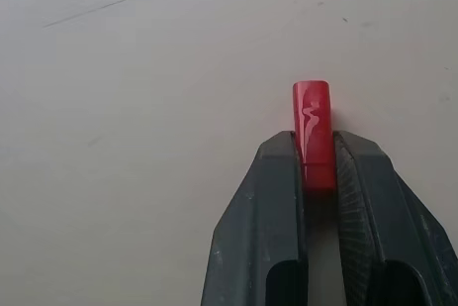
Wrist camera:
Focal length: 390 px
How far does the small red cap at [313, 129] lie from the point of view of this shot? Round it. The estimated depth of the small red cap at [313, 129] from the camera is 10 cm.
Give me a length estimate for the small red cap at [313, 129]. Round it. At its longest, the small red cap at [313, 129] measures roughly 3 cm.
